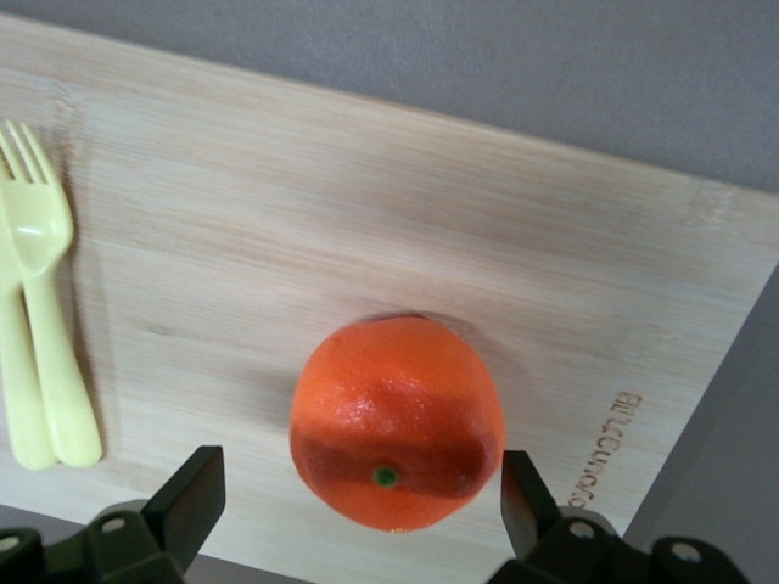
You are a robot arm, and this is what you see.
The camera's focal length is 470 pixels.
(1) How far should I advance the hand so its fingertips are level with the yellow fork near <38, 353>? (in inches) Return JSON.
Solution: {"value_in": 1.6}
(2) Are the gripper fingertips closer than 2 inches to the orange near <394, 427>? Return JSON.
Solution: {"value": true}
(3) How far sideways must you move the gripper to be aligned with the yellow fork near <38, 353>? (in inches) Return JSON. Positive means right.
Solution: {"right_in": -5.6}
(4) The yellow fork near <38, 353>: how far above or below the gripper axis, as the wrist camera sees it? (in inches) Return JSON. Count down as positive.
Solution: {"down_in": -1.4}
